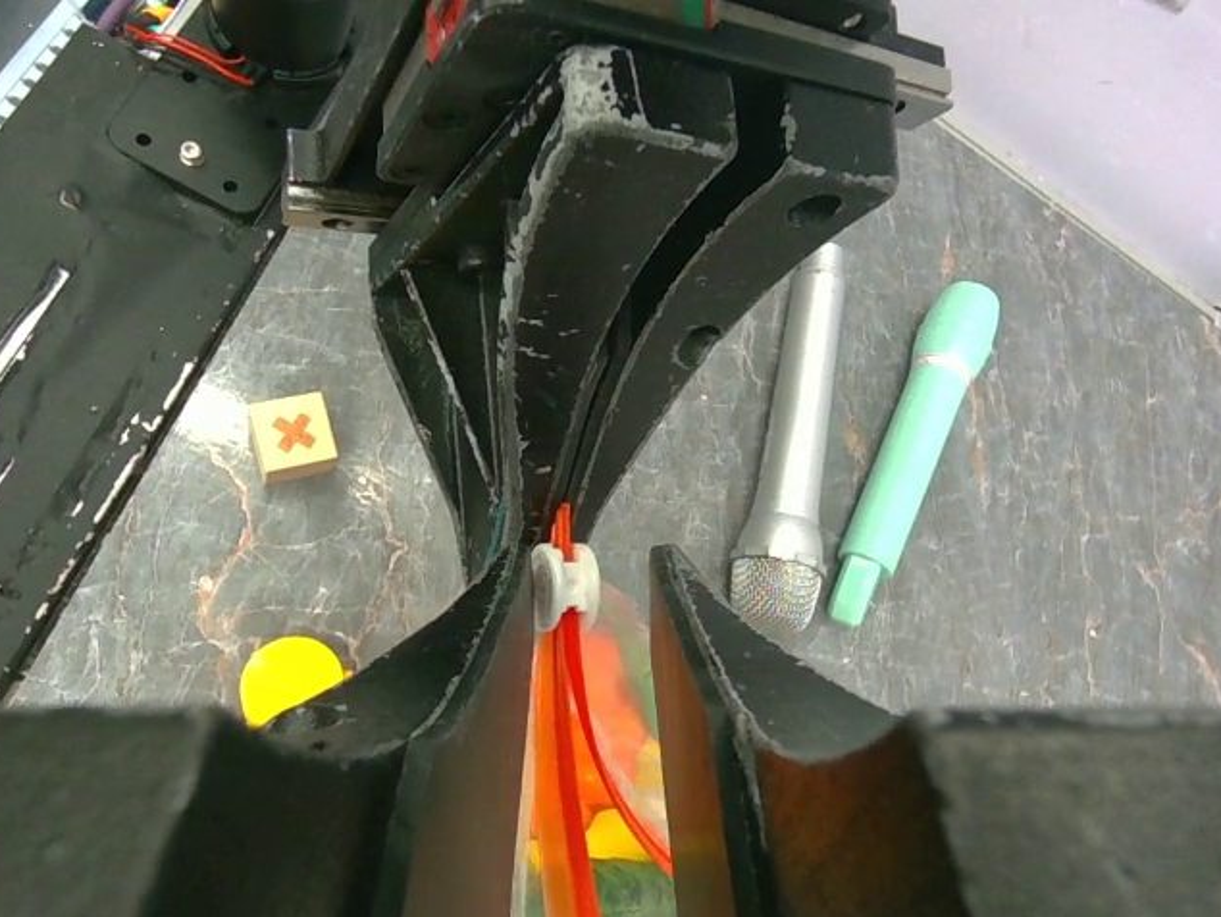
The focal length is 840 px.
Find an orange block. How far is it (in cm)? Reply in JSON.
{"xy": [289, 422], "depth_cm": 34.8}
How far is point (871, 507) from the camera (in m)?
0.470
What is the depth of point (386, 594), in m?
0.378
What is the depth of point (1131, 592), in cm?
57.2
